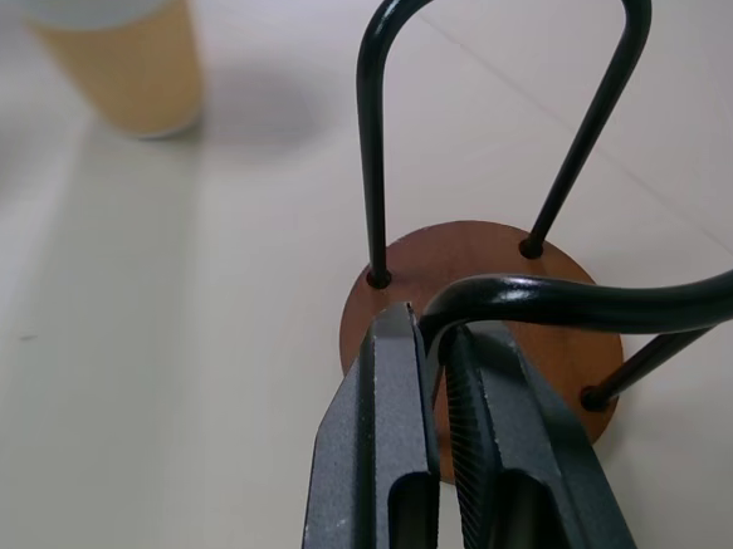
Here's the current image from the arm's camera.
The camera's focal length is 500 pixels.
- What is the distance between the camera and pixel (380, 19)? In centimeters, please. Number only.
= 9.8
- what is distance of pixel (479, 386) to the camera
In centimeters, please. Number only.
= 7.1
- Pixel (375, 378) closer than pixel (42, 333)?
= Yes
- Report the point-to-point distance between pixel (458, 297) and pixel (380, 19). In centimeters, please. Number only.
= 6.0
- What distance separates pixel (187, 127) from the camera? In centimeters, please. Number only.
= 24.5
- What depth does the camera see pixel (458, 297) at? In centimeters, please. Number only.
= 7.8
